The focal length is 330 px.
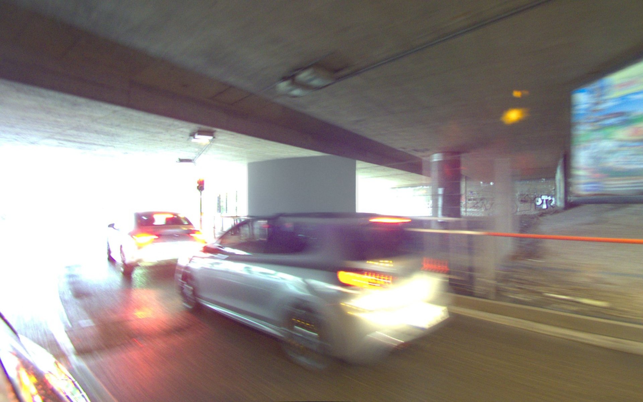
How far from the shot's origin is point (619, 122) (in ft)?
23.1

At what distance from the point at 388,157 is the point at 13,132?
23.3 m

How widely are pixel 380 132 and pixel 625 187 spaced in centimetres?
811

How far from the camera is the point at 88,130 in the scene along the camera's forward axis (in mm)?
13328

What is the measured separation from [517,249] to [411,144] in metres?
8.21

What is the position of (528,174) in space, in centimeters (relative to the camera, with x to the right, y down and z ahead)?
(2153, -256, 3395)

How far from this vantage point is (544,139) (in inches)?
626

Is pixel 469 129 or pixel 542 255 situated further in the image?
pixel 469 129

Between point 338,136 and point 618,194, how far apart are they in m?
14.4

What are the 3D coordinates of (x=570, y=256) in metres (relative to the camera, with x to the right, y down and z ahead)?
(4.50, 0.98, 5.92)

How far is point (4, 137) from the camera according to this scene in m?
14.0

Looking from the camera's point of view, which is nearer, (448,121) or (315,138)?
(448,121)

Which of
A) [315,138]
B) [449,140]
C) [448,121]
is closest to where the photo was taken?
[448,121]

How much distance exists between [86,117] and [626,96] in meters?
15.1

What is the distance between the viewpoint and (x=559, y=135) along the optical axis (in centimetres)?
1498

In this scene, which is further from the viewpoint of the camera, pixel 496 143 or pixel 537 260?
pixel 496 143

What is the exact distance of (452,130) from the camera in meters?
13.6

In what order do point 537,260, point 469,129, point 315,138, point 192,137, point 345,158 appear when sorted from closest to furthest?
point 537,260 < point 469,129 < point 192,137 < point 315,138 < point 345,158

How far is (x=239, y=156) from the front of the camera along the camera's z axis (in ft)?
68.2

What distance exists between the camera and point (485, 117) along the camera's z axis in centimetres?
1167

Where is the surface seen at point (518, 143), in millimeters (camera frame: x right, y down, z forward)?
(10118, -2746, 16701)

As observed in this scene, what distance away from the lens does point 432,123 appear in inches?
485

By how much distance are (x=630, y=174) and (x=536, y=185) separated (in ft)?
124
